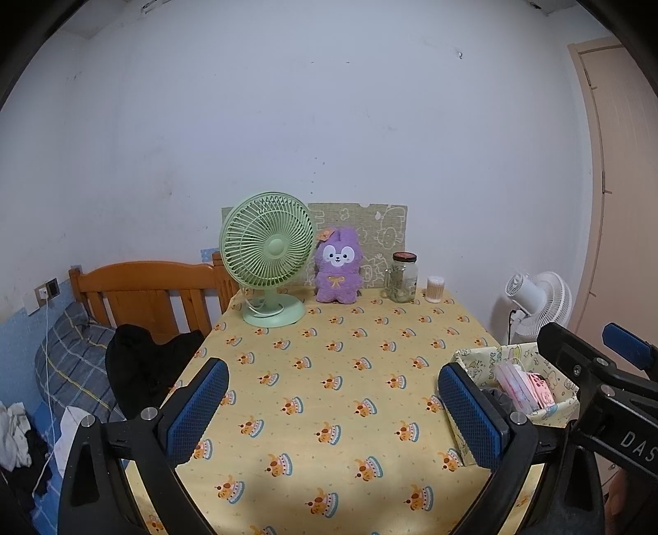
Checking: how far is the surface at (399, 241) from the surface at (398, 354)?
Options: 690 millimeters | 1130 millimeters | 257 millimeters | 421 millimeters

421 millimeters

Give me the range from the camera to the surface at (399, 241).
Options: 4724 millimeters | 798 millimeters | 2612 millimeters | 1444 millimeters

798 millimeters

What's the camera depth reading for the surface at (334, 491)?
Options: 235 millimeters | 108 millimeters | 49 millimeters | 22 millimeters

235 millimeters

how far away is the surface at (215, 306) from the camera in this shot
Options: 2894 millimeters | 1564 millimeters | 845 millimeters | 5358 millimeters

845 millimeters

